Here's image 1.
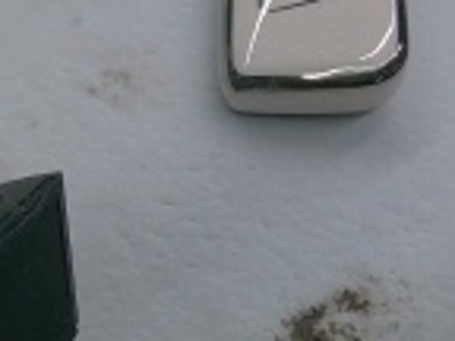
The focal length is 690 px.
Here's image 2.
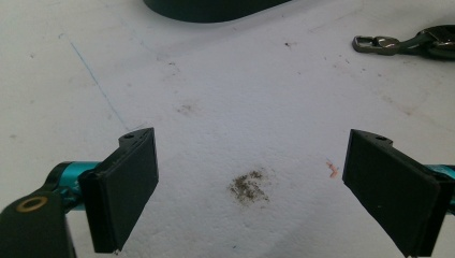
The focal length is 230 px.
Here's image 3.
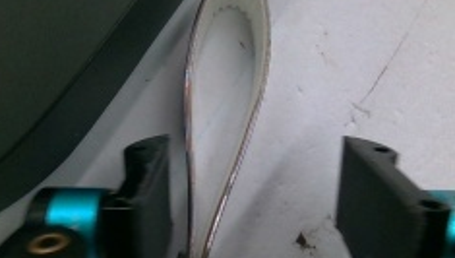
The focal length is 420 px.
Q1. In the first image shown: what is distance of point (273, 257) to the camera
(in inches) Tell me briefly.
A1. Looks like 5.6 inches.

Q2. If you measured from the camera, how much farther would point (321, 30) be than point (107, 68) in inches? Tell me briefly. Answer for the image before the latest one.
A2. Estimated 2.2 inches.

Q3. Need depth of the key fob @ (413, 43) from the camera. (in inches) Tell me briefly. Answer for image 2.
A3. 8.9 inches from the camera.

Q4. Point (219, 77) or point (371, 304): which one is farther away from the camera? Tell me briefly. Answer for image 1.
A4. Point (219, 77), by depth.

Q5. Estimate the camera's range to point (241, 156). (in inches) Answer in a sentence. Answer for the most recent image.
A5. I'd estimate 4.6 inches.

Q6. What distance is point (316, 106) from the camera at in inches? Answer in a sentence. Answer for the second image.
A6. It's about 7.2 inches away.

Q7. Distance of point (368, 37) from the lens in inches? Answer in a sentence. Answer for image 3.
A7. Point (368, 37) sits about 5.1 inches away.

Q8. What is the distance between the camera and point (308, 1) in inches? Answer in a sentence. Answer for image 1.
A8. I'd say 5.9 inches.

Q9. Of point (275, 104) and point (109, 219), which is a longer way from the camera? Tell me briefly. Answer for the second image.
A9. point (275, 104)

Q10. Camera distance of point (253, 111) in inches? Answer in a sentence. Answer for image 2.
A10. I'd estimate 6.9 inches.

